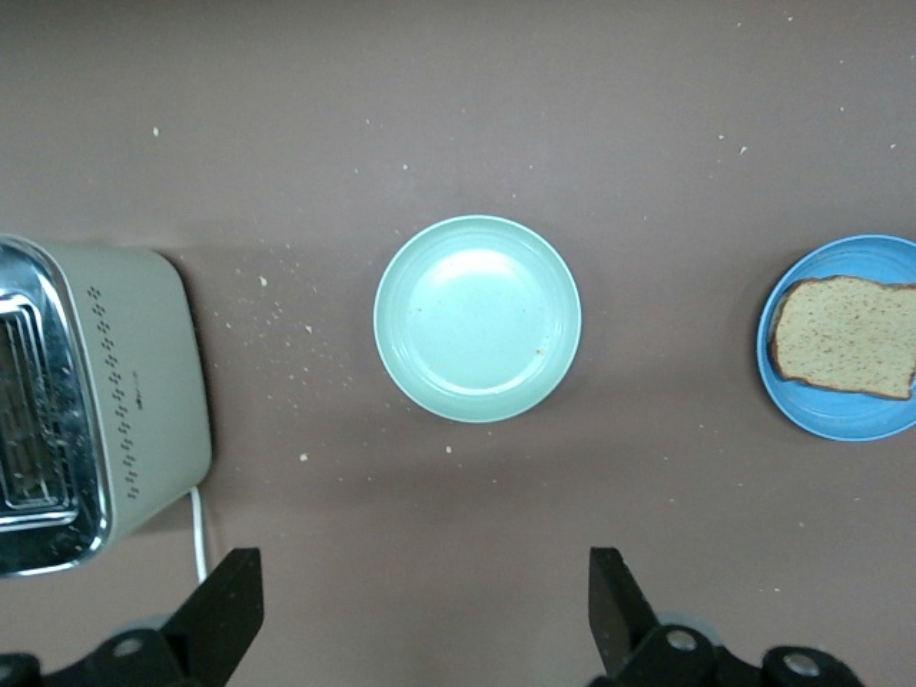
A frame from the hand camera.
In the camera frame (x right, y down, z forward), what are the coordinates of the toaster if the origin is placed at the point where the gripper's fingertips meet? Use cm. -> (-25.1, -2.6, 23.7)
